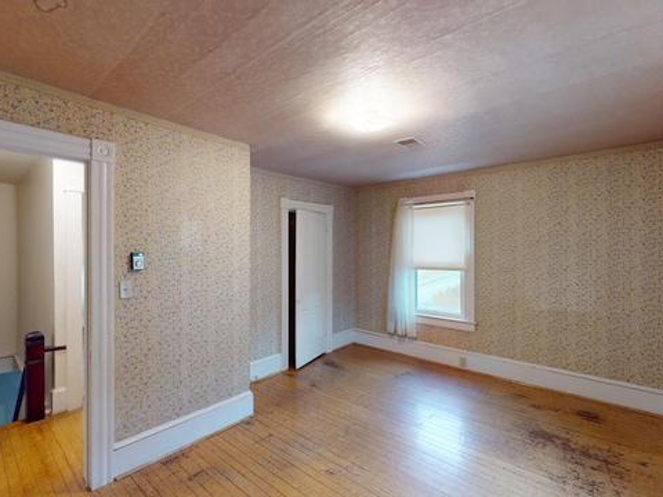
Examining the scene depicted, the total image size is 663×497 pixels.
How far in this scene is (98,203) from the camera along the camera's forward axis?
6.55 feet

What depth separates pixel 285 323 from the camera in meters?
4.12

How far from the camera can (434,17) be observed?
136cm

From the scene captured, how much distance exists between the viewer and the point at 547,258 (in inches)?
148

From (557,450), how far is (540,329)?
1438 millimetres

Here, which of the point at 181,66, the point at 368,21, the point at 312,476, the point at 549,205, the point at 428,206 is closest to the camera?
the point at 368,21

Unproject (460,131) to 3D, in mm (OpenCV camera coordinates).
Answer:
(1003, -921, 2743)

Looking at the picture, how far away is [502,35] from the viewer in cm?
149

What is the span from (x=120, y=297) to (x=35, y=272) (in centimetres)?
260

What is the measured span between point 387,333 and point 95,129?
13.9 ft

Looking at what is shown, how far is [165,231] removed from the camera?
2353 mm

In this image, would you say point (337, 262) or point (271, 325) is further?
point (337, 262)

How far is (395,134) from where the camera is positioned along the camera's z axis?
9.10 ft

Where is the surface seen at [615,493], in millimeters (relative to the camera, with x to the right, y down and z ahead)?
(1726, 1507, 2213)

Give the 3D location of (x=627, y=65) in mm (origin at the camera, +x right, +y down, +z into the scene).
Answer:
(1464, -912, 1806)

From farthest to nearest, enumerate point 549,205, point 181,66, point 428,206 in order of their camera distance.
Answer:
point 428,206, point 549,205, point 181,66

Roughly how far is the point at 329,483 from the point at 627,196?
3611 millimetres

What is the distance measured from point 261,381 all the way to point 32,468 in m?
2.08

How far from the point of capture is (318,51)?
157 cm

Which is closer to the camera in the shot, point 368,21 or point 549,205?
point 368,21

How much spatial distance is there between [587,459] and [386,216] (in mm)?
3300

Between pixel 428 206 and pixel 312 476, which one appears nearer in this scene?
pixel 312 476

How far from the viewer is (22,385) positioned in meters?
3.02
